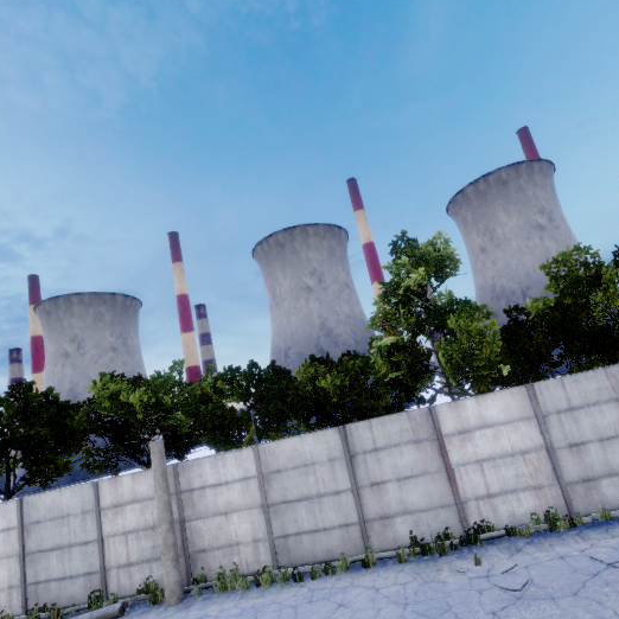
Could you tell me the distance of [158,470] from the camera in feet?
38.8

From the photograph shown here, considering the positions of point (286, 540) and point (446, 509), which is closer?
point (446, 509)

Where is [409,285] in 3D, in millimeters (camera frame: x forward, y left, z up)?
(13814, -3746, 829)

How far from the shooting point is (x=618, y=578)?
6.96 m

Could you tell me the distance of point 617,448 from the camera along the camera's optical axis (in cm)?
995

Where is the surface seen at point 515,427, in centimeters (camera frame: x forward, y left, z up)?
(1074, -610, -353)

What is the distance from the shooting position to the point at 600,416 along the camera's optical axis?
1020 centimetres

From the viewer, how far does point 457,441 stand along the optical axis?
11042 mm

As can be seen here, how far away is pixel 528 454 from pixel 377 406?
5.15 m

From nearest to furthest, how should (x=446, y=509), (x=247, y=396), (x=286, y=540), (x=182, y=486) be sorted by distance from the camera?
(x=446, y=509) → (x=286, y=540) → (x=182, y=486) → (x=247, y=396)

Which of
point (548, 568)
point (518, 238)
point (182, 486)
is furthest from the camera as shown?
point (518, 238)

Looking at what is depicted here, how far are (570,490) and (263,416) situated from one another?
12.2 metres

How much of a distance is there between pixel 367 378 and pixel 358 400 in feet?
2.79

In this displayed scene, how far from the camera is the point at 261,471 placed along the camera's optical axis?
478 inches

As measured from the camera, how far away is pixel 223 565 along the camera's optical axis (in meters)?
11.9

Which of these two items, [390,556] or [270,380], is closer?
[390,556]

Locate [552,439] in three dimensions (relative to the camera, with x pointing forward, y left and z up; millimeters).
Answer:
(10379, -6994, -3781)

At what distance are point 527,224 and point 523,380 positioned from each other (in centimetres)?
7334

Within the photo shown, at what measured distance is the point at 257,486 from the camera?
12094mm

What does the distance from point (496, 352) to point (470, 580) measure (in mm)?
6970

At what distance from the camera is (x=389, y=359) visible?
46.3ft

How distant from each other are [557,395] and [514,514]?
3607mm

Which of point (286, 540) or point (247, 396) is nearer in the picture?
point (286, 540)
